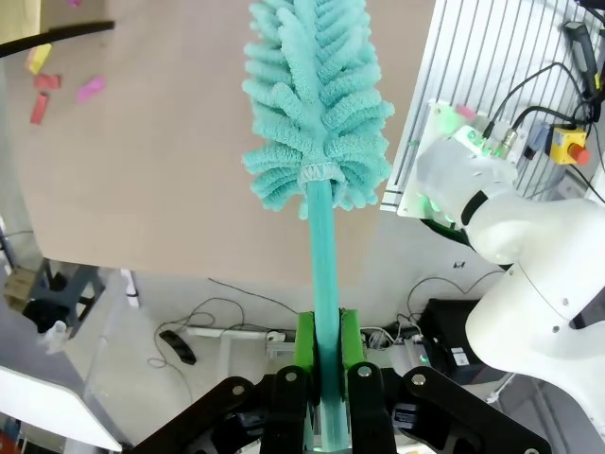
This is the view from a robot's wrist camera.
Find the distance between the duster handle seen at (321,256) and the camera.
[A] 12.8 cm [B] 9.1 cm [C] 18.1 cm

A

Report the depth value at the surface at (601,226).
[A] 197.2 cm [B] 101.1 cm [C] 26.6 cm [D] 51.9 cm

C

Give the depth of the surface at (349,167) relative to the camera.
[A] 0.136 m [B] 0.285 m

A

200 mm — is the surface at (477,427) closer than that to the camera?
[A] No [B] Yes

B

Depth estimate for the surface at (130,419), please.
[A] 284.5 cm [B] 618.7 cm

A

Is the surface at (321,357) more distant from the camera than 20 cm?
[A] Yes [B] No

B

